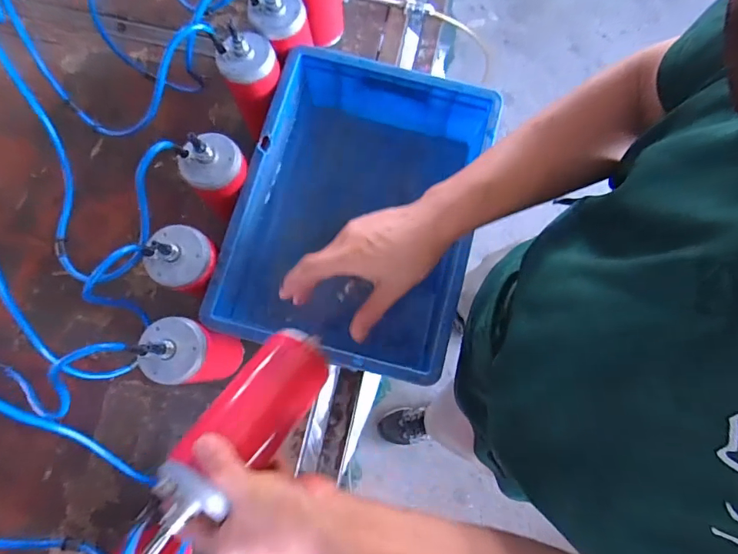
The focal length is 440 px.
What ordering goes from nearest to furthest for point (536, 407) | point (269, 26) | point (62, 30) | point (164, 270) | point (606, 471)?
point (606, 471) < point (536, 407) < point (164, 270) < point (269, 26) < point (62, 30)

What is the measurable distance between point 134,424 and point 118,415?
3.0 centimetres

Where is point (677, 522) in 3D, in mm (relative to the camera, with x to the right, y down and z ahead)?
(160, 127, 227)

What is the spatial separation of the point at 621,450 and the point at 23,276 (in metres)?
0.809

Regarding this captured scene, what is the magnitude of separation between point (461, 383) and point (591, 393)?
0.311 meters

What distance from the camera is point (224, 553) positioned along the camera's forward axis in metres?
0.354

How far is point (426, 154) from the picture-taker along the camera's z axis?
30.18 inches

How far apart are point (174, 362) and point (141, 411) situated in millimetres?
211

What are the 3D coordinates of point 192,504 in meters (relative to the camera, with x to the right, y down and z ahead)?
(-0.145, 0.186, 0.360)

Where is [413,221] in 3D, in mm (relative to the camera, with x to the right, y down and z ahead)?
(43, -52, 417)

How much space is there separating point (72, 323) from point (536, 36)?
1.739m

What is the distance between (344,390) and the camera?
2.102ft

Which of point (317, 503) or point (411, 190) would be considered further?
point (411, 190)

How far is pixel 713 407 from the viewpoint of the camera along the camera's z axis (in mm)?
209

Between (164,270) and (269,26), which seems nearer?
(164,270)

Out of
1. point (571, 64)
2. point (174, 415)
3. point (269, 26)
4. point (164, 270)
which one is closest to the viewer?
point (164, 270)

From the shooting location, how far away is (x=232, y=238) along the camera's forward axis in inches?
21.96

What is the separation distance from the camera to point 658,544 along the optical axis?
0.774 ft

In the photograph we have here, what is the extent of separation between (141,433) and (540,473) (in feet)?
1.823

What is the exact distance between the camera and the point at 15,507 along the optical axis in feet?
1.999

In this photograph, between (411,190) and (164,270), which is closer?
(164,270)

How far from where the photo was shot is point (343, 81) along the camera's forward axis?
0.633 metres

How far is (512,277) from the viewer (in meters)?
0.515
